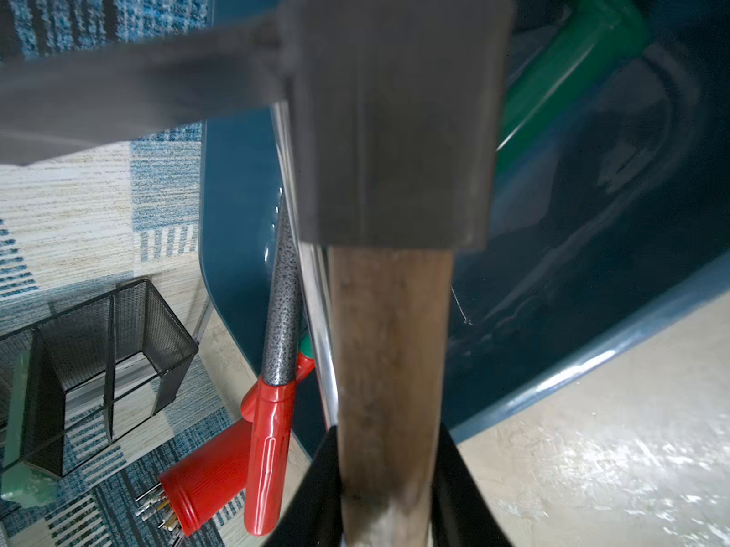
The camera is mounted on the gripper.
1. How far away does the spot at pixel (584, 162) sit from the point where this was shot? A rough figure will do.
Roughly 13 cm.
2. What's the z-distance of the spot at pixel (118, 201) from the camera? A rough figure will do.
Roughly 31 cm.
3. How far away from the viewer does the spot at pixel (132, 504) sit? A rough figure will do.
Roughly 66 cm.
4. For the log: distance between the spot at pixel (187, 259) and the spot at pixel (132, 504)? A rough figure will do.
Roughly 54 cm.
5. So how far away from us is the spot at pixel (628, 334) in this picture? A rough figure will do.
Roughly 8 cm.
